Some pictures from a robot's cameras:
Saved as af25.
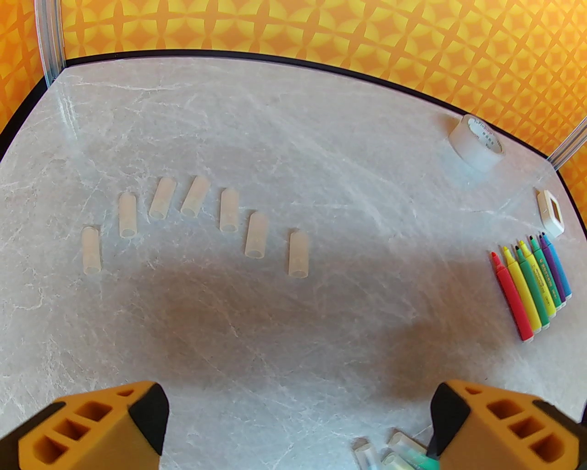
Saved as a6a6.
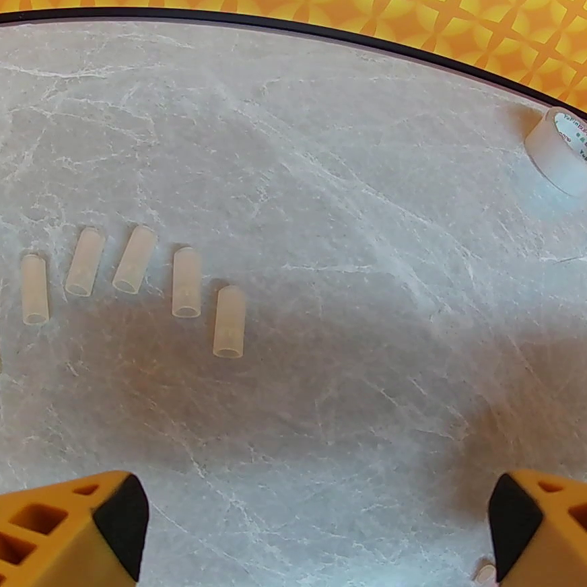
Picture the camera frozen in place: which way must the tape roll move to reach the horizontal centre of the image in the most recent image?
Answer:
left
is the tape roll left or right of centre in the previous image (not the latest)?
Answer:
right
